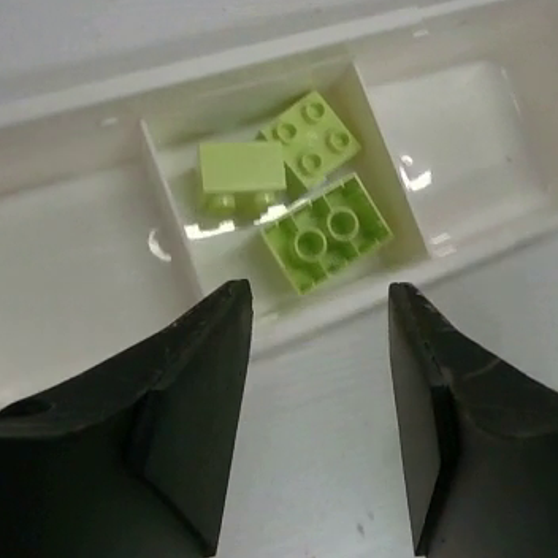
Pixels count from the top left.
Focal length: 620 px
If you scanned the image starting at its right edge, which would you reach last, the yellow-green lego @ (241, 175) or the green brick @ (340, 227)?
(A) the yellow-green lego (B) the green brick
A
Copying the photo's arrangement of the yellow-green lego @ (241, 175) and the green brick @ (340, 227) onto a shelf, which side would the yellow-green lego @ (241, 175) occupy, right or left?
(A) right (B) left
B
If a grasp were aimed at the exact centre of this view, on which side of the gripper would the white tray @ (22, 238) be, left or right?
(A) left (B) right
A
